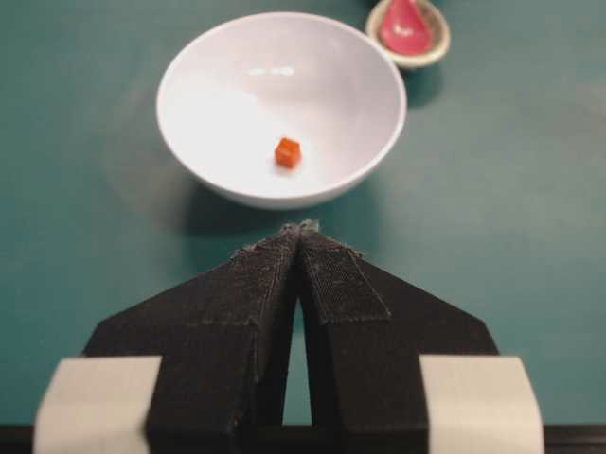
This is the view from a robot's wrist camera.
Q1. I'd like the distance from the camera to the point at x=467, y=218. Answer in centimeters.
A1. Close to 35.9 cm.

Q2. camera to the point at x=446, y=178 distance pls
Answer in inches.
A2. It's about 15.0 in away.

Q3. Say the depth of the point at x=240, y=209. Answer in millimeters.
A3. Around 364 mm.

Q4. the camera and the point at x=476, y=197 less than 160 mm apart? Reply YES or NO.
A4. NO

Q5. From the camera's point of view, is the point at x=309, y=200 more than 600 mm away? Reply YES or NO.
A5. NO

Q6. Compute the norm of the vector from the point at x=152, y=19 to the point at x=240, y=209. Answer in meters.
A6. Close to 0.221 m.

